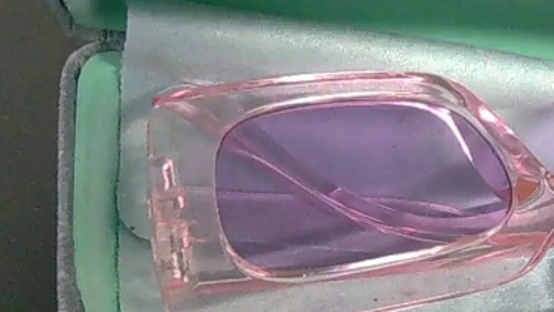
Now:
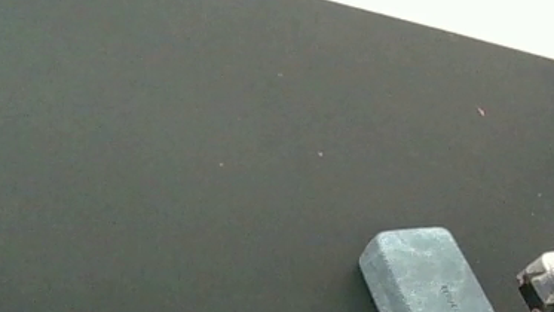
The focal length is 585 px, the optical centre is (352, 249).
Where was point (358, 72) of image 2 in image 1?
out of view
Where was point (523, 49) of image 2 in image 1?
out of view
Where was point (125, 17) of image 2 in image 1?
out of view
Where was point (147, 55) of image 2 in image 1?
out of view
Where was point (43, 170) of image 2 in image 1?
out of view
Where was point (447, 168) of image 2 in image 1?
out of view
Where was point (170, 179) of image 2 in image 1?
out of view
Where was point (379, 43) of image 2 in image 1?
out of view
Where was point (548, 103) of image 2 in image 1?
out of view
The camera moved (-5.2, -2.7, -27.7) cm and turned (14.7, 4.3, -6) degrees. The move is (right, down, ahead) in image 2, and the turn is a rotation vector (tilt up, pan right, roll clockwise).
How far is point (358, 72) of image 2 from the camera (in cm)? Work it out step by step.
Same point in image 1: out of view, so can't triangulate
Depth ~ 55.5 cm
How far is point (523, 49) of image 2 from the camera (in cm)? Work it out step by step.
Same point in image 1: out of view, so can't triangulate
Depth ~ 75.6 cm
